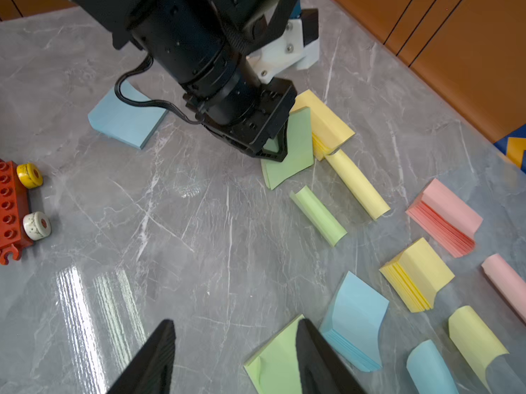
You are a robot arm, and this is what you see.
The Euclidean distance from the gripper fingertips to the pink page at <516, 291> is 389 mm.
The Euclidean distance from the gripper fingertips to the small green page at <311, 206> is 226 mm.
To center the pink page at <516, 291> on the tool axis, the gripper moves 334 mm to the right and 135 mm down.
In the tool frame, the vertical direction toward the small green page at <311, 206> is down.
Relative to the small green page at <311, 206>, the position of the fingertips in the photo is lower.
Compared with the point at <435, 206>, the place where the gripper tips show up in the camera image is lower.
